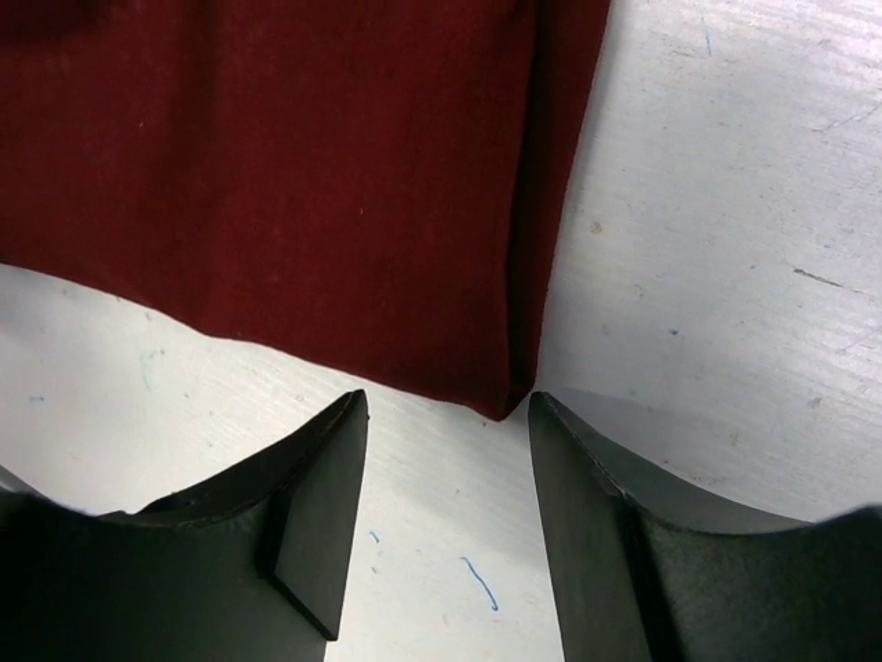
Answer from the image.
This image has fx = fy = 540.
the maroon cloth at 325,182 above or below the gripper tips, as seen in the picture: above
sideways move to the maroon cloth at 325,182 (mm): left: 35
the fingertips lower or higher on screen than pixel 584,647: higher
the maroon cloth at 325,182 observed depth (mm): 157
